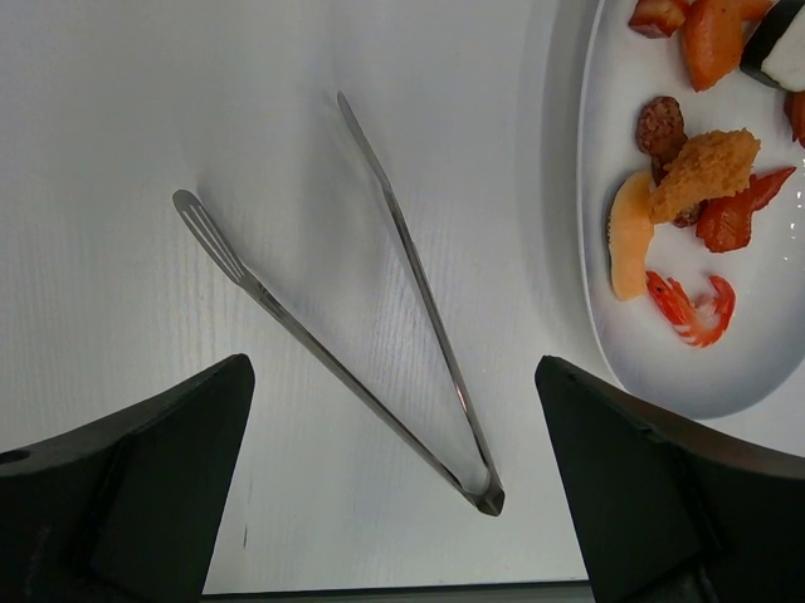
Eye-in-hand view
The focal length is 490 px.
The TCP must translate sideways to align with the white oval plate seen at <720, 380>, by 0.215 m right.
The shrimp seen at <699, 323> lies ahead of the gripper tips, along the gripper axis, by 0.118 m.
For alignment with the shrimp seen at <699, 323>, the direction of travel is right.
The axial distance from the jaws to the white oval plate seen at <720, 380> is 0.094 m.
